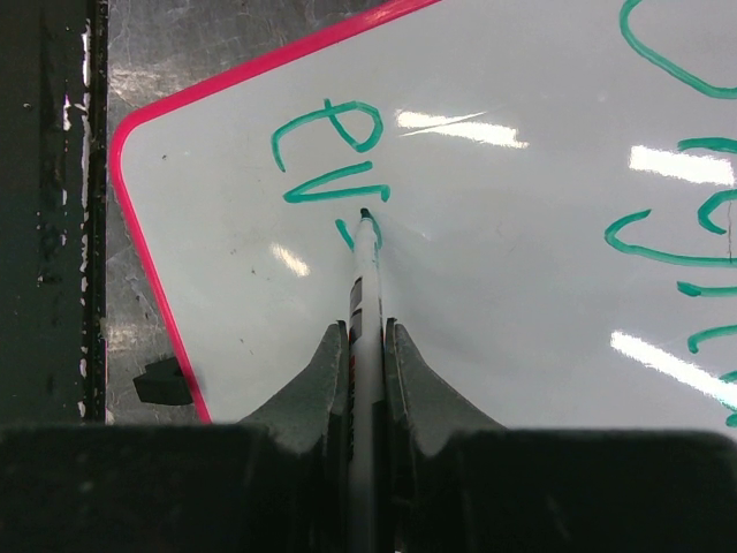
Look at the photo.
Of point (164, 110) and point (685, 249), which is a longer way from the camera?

point (164, 110)

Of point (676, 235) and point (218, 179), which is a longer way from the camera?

point (218, 179)

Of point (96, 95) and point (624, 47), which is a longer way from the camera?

point (96, 95)

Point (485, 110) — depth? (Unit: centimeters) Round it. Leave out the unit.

16

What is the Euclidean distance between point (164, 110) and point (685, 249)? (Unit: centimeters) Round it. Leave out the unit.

20

